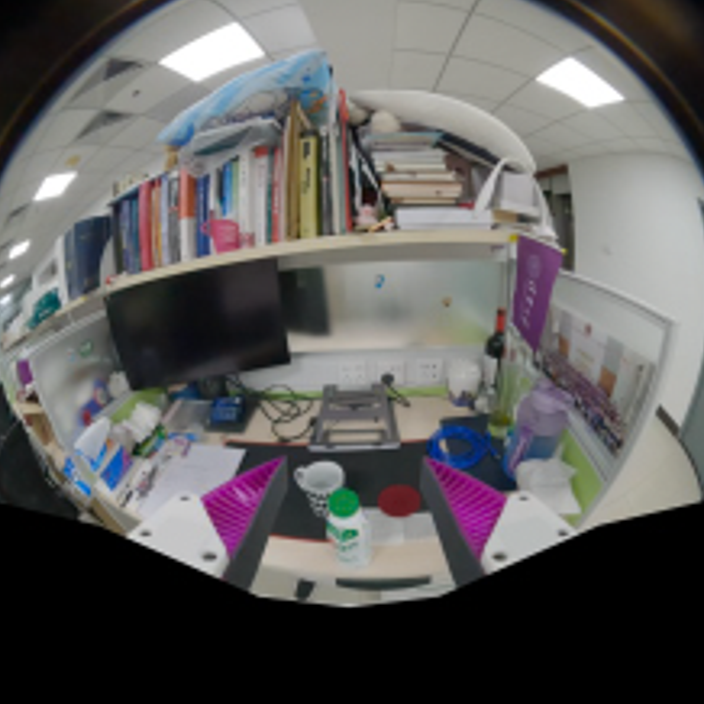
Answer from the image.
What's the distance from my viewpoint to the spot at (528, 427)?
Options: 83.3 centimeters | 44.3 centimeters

44.3 centimeters

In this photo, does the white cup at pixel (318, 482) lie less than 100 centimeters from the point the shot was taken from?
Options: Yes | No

Yes

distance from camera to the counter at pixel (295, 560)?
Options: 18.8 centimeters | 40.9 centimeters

40.9 centimeters

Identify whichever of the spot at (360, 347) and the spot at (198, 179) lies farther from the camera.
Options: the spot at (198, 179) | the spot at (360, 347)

the spot at (360, 347)

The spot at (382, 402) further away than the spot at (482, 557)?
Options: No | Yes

Yes

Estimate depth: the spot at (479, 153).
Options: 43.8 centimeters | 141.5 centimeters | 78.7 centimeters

43.8 centimeters

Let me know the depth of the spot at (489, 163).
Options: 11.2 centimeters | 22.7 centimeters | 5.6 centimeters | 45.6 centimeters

45.6 centimeters

